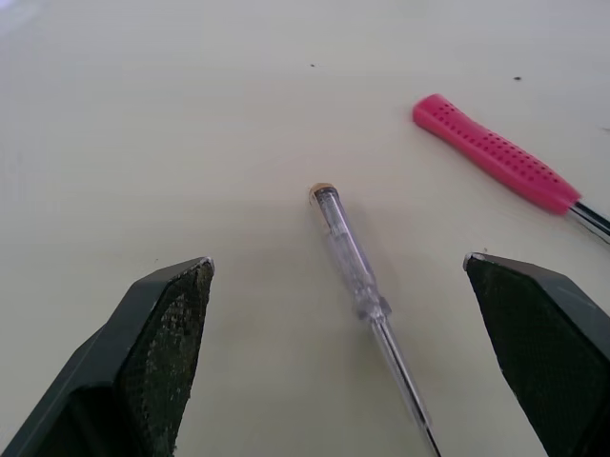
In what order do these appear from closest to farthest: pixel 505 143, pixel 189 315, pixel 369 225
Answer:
pixel 189 315 → pixel 369 225 → pixel 505 143

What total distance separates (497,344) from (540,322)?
1.9 cm

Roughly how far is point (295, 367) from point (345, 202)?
8.2cm

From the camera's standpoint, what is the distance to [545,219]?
0.179 metres

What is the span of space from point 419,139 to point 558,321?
0.530ft

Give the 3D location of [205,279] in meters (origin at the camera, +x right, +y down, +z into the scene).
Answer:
(-0.026, 0.013, 0.096)

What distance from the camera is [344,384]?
11.4 cm

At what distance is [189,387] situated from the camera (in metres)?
0.080

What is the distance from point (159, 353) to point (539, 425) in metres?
0.072

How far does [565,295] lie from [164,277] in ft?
0.258

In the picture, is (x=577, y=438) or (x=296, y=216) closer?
(x=577, y=438)

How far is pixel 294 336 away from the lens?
12.5 centimetres

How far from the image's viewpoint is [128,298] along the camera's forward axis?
6.9cm

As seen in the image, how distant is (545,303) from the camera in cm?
6.9

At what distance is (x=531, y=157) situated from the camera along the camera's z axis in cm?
19.2

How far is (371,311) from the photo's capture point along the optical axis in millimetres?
135

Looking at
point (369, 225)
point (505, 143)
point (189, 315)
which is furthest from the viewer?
point (505, 143)

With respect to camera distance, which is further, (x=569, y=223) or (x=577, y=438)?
(x=569, y=223)

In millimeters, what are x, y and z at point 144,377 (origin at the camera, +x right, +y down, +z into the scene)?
(-27, 24, 61)

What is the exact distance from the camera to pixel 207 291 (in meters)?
0.097

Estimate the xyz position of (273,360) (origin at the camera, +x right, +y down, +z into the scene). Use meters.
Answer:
(-0.011, 0.040, 0.115)

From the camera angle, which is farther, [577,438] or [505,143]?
[505,143]
